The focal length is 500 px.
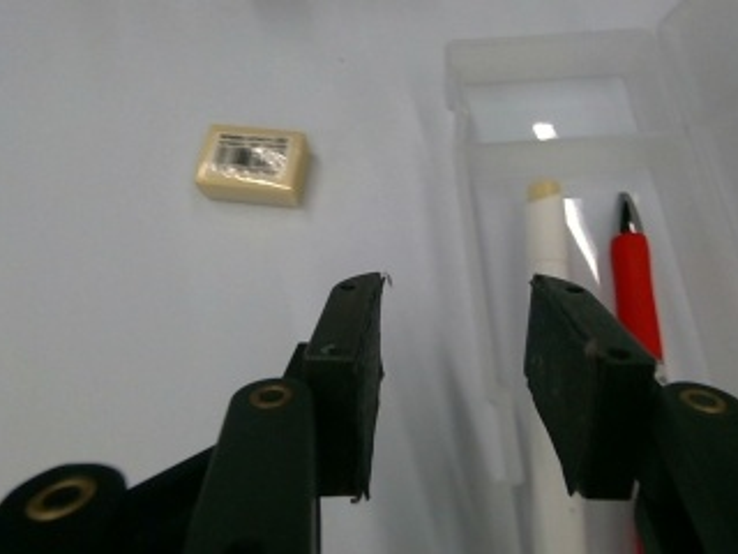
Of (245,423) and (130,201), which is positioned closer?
(245,423)

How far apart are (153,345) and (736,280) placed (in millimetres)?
184

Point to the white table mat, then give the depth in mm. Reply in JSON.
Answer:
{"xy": [65, 347], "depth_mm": 161}

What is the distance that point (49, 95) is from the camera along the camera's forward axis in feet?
0.65

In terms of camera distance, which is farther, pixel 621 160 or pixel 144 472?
pixel 621 160

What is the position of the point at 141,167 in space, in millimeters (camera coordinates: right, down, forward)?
(-80, -39, 183)

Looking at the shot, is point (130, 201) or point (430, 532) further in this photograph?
point (130, 201)

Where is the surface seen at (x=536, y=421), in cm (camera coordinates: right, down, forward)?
(4.8, 4.2, 14.1)

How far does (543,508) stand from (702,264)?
0.303ft

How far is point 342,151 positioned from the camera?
17.9 centimetres

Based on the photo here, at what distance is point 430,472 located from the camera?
139 mm

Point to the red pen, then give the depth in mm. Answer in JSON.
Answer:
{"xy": [635, 282], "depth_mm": 144}

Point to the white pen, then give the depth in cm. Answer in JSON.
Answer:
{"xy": [545, 248], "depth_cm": 15.5}

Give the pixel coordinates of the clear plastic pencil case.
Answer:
[610, 148]

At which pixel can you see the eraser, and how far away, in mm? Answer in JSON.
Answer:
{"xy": [252, 165], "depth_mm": 164}

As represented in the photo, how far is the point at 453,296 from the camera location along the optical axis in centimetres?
15.7

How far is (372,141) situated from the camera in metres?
0.18

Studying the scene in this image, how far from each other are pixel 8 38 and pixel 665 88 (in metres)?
0.25

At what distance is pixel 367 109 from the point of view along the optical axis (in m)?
0.18

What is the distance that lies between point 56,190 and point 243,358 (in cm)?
9.3

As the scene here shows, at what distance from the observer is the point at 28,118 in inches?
7.64

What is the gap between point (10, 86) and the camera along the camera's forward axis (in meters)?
0.20
